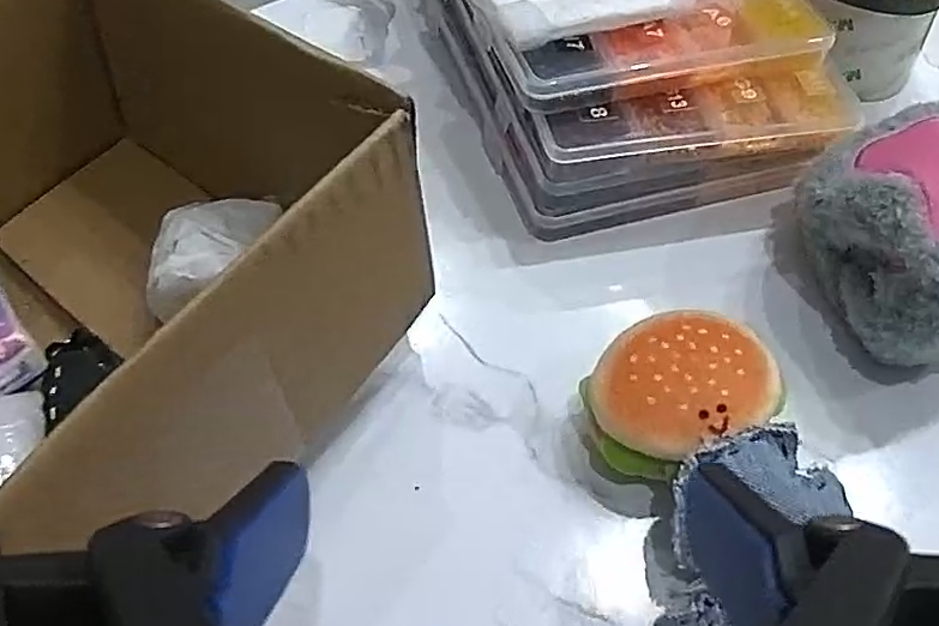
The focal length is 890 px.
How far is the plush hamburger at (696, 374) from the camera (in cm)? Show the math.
Physical size ≈ 6.0 cm
Endpoints: (592, 436), (758, 339)
Apparent size = √((758 - 592)² + (436 - 339)²) = 192 px
Depth = focal length × physical size / apparent size = 890 × 6.0 / 192 = 27.8 cm
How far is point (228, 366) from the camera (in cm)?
19.9
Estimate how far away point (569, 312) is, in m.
0.308
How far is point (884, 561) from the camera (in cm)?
8.9
